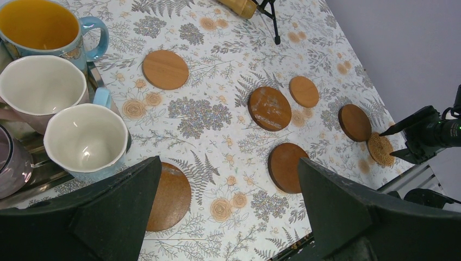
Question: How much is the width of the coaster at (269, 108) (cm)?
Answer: 10.8

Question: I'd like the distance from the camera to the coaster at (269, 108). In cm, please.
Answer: 52.8

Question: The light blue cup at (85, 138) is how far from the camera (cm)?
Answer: 30.5

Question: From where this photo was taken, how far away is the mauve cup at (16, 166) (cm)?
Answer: 27.6

